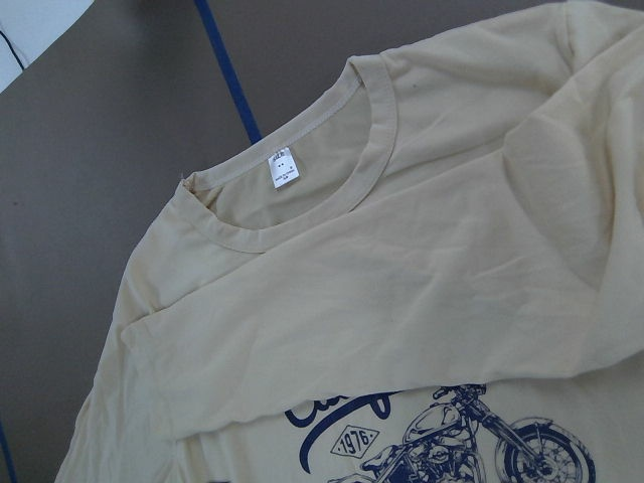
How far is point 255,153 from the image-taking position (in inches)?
13.90

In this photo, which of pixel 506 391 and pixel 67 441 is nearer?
pixel 506 391

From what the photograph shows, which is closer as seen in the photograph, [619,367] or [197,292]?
[619,367]

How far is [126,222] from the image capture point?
408mm

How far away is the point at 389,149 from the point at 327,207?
2.32 inches

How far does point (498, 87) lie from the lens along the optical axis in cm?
28.3

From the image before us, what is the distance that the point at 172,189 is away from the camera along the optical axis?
1.272 feet

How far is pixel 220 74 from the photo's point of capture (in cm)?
36.9

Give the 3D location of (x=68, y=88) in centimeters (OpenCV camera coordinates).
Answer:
(-24.1, -14.4, 43.9)

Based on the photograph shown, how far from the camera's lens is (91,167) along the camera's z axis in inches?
16.78

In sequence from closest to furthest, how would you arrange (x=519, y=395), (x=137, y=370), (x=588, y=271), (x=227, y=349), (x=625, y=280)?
(x=625, y=280) → (x=588, y=271) → (x=519, y=395) → (x=227, y=349) → (x=137, y=370)

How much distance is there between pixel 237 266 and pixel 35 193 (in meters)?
0.249

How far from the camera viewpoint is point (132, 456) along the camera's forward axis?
0.400 m

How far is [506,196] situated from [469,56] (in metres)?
0.090

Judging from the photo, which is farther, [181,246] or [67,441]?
[67,441]

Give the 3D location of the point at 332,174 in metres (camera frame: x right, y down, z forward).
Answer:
(0.007, -0.046, 0.328)

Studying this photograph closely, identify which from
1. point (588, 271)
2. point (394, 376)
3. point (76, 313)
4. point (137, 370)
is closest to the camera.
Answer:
point (588, 271)

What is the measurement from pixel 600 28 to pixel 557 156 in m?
0.085

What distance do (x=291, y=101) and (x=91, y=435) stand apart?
343 millimetres

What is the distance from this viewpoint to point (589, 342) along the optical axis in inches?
9.20

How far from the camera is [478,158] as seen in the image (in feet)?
0.944

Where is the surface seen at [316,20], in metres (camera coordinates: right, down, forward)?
(-0.005, -0.158, 0.335)

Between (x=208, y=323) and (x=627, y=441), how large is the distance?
0.929 feet
